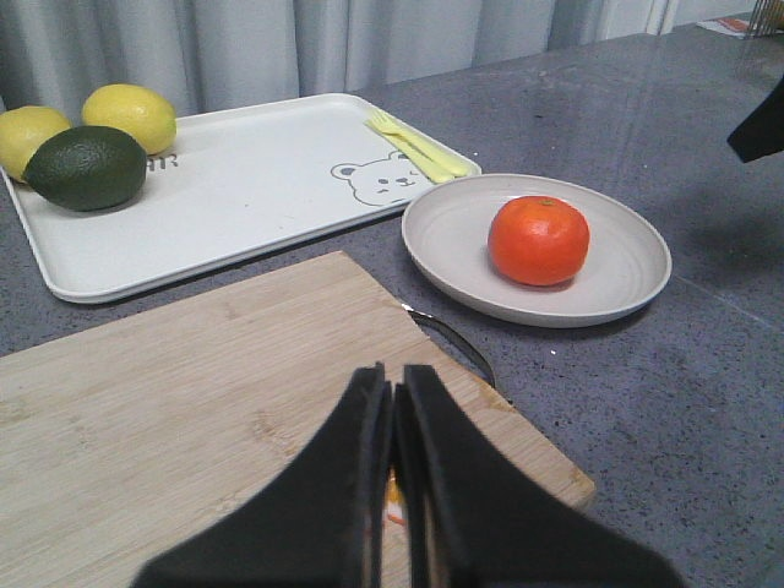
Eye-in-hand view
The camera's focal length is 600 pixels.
> What's the straight distance from the orange at (x=540, y=235) over to the plate at (x=627, y=268)?
0.099 m.
> Does the orange at (x=540, y=235) surpass 0.04 m in width? Answer yes or no.
Yes.
